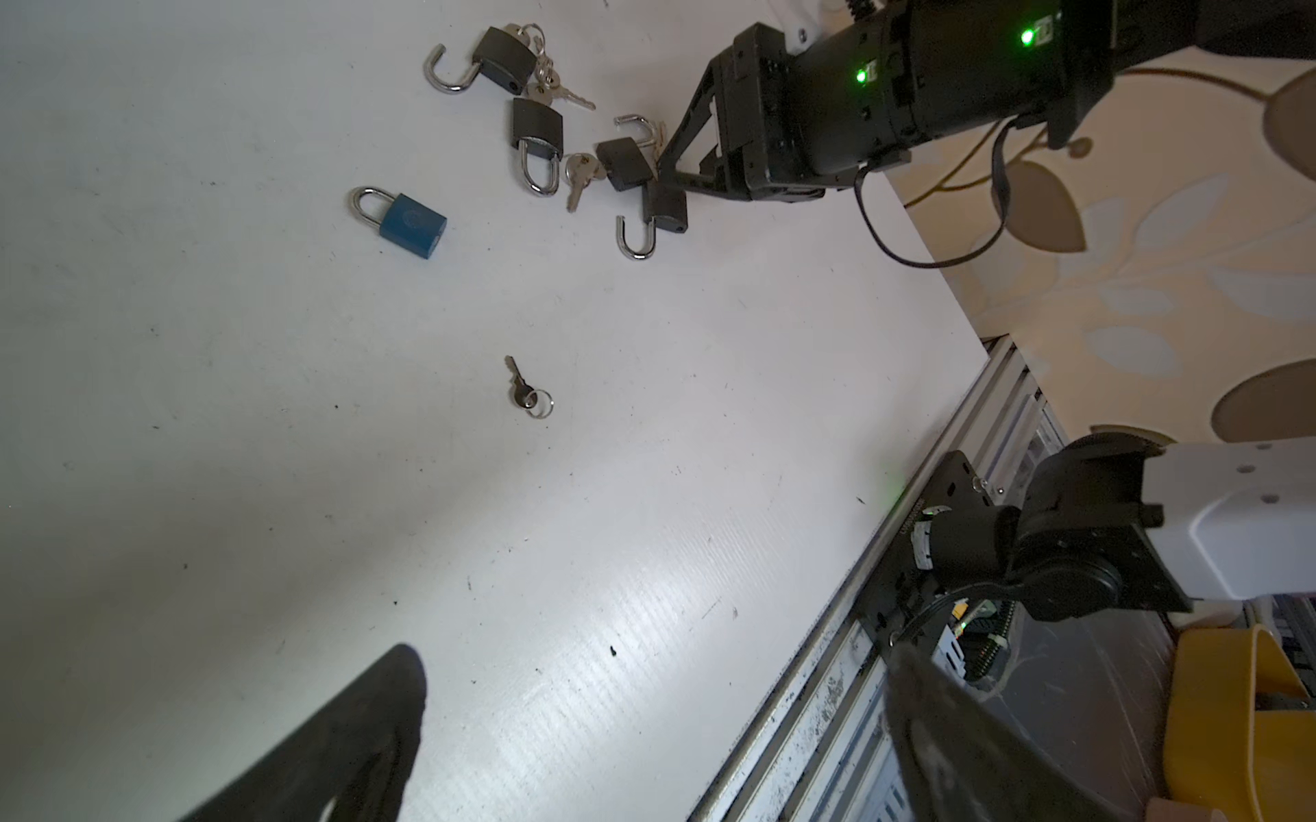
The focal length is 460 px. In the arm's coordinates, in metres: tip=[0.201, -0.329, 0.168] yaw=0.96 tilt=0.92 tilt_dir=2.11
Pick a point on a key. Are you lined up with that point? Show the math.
Key: at (582, 164)
Where the gripper would land if lowered straight down: (499, 625)
Error right in the picture ~ 0.021 m
Error up in the picture ~ 0.261 m
Picture right, in the arm's axes = (cos(yaw), sin(yaw)) = (cos(0.96), sin(0.96)) = (0.574, 0.819)
Picture up, in the arm's axes = (-sin(yaw), cos(yaw)) = (-0.819, 0.574)
Move = error right * picture right + error up * picture up = 0.021 * (0.574, 0.819) + 0.261 * (-0.819, 0.574) = (-0.202, 0.167) m
New position = tip + move = (0.201, -0.329) + (-0.202, 0.167) = (-0.001, -0.162) m
Distance to move = sqrt((-0.202)**2 + 0.167**2) = 0.262 m
Lined up (within 0.02 m)? 0.262 >= 0.02, so no
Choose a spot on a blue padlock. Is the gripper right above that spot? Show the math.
Blue padlock: at (413, 227)
Where the gripper would land if lowered straight down: (499, 625)
Error right in the picture ~ -0.067 m
Error up in the picture ~ 0.180 m
Picture right, in the arm's axes = (cos(yaw), sin(yaw)) = (cos(0.96), sin(0.96)) = (0.574, 0.819)
Picture up, in the arm's axes = (-sin(yaw), cos(yaw)) = (-0.819, 0.574)
Move = error right * picture right + error up * picture up = -0.067 * (0.574, 0.819) + 0.180 * (-0.819, 0.574) = (-0.186, 0.048) m
New position = tip + move = (0.201, -0.329) + (-0.186, 0.048) = (0.015, -0.281) m
Distance to move = sqrt((-0.186)**2 + 0.048**2) = 0.192 m
Lined up (within 0.02 m)? 0.192 >= 0.02, so no
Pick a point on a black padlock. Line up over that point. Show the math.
Black padlock: at (537, 124)
Where the gripper would land if lowered straight down: (499, 625)
Error right in the picture ~ -0.012 m, after correcting for the viewing angle (in raw pixels, the point is right of the landing spot)
Error up in the picture ~ 0.270 m
Picture right, in the arm's axes = (cos(yaw), sin(yaw)) = (cos(0.96), sin(0.96)) = (0.574, 0.819)
Picture up, in the arm's axes = (-sin(yaw), cos(yaw)) = (-0.819, 0.574)
Move = error right * picture right + error up * picture up = -0.012 * (0.574, 0.819) + 0.270 * (-0.819, 0.574) = (-0.228, 0.145) m
New position = tip + move = (0.201, -0.329) + (-0.228, 0.145) = (-0.027, -0.184) m
Distance to move = sqrt((-0.228)**2 + 0.145**2) = 0.270 m
Already lined up (within 0.02 m)? 0.270 >= 0.02, so no
